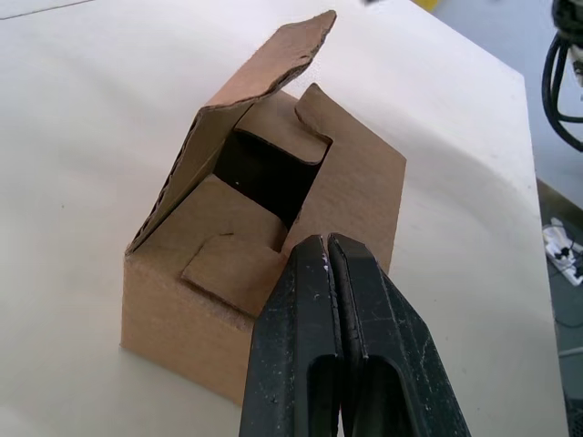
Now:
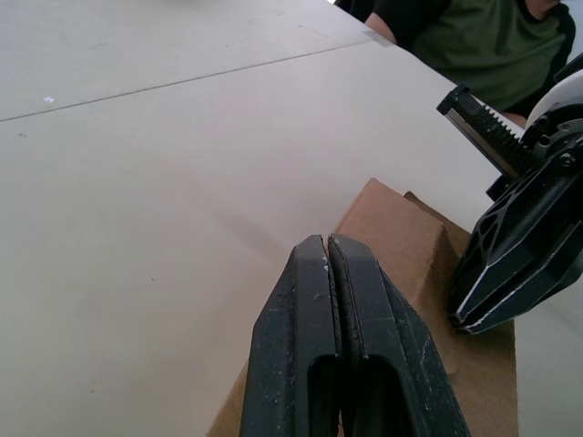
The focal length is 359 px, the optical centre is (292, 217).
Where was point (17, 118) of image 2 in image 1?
out of view
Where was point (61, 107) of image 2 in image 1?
out of view
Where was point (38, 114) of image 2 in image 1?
out of view
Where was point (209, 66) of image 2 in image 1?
out of view
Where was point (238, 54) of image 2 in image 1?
out of view
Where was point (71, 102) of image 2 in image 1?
out of view
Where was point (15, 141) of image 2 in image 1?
out of view
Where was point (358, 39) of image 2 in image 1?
out of view
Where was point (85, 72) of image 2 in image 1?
out of view
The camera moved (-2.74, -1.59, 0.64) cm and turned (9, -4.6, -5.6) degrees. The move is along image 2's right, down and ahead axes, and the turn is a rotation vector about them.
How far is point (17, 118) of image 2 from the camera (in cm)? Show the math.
Same point in image 1: out of view, so can't triangulate
Estimated depth ≈ 19.8 cm
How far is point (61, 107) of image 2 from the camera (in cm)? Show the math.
Same point in image 1: out of view, so can't triangulate
Estimated depth ≈ 21.6 cm
